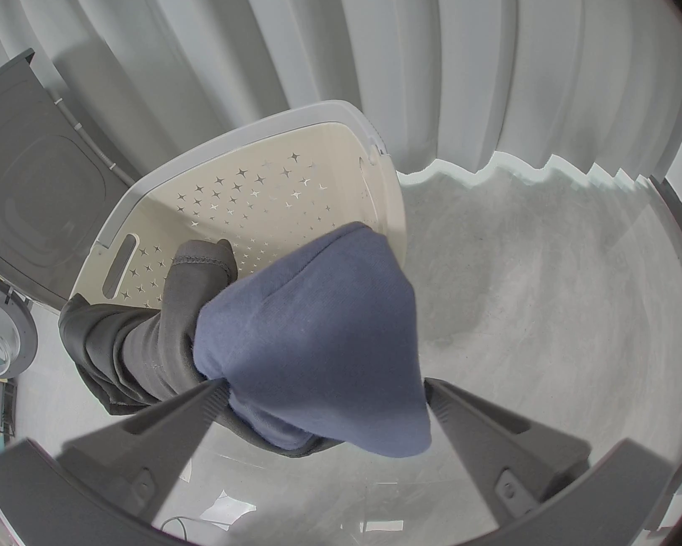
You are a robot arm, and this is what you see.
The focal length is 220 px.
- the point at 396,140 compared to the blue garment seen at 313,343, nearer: the blue garment seen at 313,343
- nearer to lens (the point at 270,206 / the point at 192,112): the point at 270,206
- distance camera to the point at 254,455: 33.9 centimeters
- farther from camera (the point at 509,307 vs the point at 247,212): the point at 509,307
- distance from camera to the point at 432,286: 45.5 centimeters
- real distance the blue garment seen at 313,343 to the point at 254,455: 46.6 centimeters
